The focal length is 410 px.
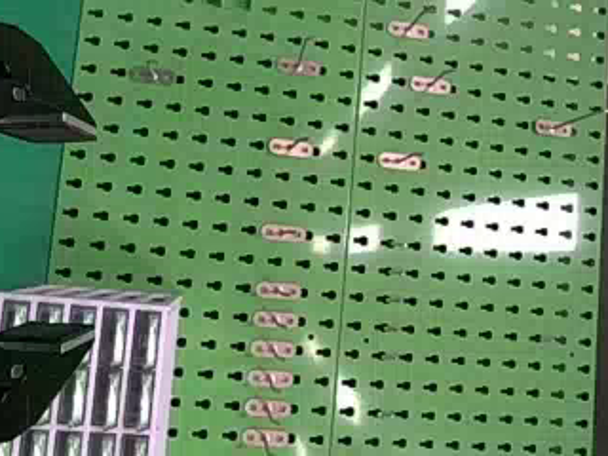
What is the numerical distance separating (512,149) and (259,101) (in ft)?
1.583

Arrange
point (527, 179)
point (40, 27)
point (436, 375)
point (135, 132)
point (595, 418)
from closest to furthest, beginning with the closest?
point (40, 27) < point (135, 132) < point (436, 375) < point (527, 179) < point (595, 418)

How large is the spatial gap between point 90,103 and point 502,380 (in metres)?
0.881

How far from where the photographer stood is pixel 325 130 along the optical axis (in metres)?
0.740

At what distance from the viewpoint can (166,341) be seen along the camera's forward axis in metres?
0.552

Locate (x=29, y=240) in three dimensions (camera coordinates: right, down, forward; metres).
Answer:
(-0.402, 0.018, 0.564)

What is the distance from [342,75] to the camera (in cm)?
78.1

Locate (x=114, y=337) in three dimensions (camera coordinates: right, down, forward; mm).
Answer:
(-245, 142, 509)

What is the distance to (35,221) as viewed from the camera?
57.6 cm

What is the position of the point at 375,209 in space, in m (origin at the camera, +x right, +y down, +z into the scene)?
(0.125, -0.032, 0.747)

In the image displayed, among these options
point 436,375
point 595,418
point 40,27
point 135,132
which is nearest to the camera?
point 40,27

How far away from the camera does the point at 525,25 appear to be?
2.758ft

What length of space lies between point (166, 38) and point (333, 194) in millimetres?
400

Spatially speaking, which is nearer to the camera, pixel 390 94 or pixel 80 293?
pixel 80 293

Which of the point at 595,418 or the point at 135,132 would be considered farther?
the point at 595,418

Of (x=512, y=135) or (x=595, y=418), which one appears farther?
(x=595, y=418)

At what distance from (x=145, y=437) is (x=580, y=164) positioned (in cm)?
89.2

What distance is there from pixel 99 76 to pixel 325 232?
0.472m

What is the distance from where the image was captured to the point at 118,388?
50.6 centimetres

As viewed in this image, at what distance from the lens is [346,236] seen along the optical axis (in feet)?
2.410

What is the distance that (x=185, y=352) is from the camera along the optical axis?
0.671 metres

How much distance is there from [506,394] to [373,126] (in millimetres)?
558

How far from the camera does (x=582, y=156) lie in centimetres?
83.2
